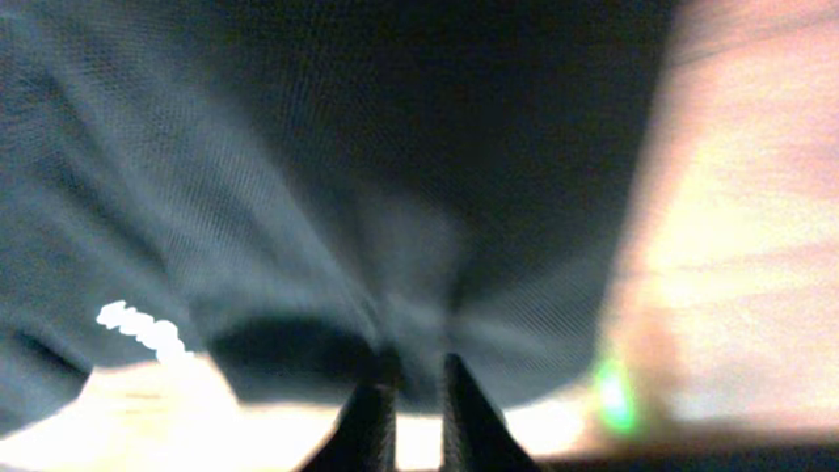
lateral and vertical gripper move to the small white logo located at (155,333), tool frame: 11.3 cm left / 4.4 cm down
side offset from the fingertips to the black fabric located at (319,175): 2.7 cm left
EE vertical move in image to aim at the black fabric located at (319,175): up
